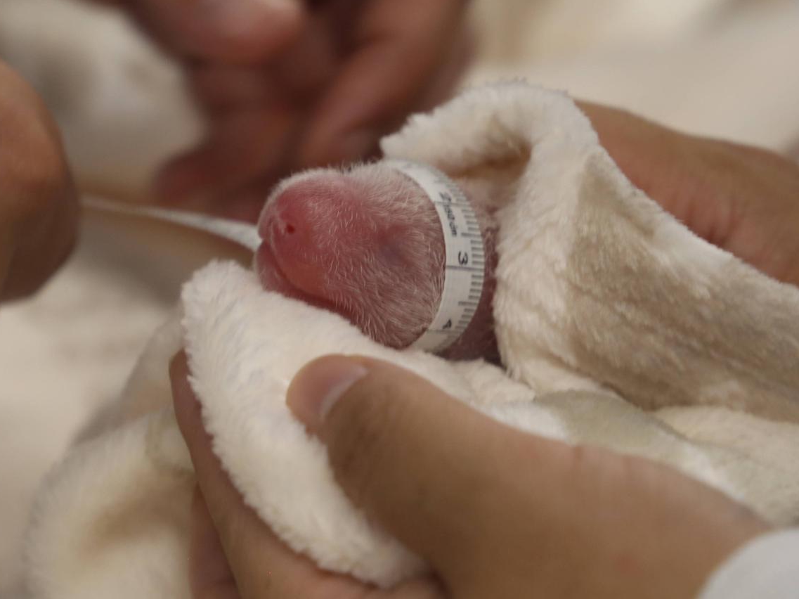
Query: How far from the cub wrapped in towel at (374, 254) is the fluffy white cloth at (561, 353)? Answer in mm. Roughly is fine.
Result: 37 millimeters
